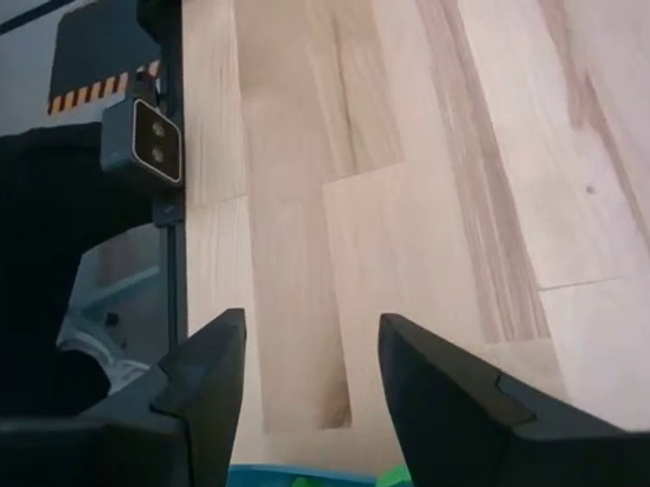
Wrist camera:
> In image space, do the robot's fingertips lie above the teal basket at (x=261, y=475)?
yes
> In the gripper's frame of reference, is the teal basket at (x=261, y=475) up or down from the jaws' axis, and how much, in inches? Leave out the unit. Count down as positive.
3.9
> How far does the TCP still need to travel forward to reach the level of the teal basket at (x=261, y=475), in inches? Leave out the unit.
1.9
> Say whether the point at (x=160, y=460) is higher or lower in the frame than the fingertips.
lower
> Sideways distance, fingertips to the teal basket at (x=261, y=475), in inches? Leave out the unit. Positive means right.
-0.6
